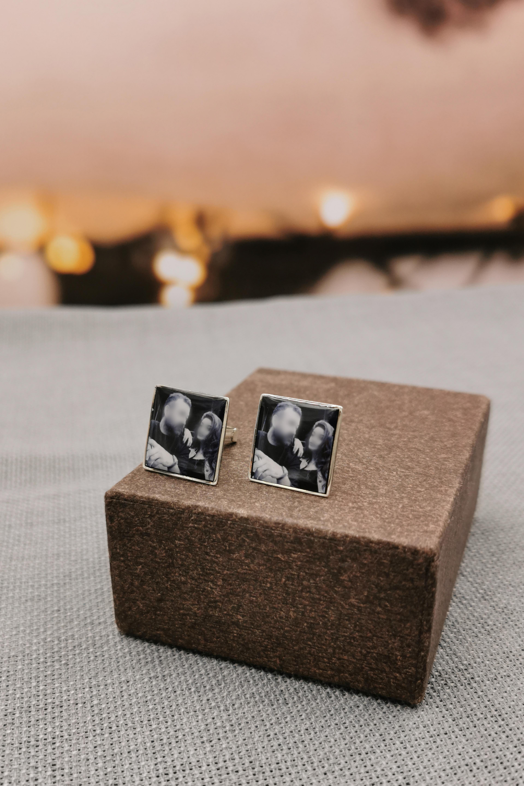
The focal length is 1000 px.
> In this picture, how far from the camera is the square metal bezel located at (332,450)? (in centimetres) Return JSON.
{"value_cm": 18.8}
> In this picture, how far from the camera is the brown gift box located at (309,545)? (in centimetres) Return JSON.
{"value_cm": 18.1}
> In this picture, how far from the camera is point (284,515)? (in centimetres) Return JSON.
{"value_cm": 18.3}
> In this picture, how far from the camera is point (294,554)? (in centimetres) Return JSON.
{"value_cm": 18.3}
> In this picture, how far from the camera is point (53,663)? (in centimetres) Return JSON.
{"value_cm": 20.1}
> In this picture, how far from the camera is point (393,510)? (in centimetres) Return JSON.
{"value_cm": 18.5}
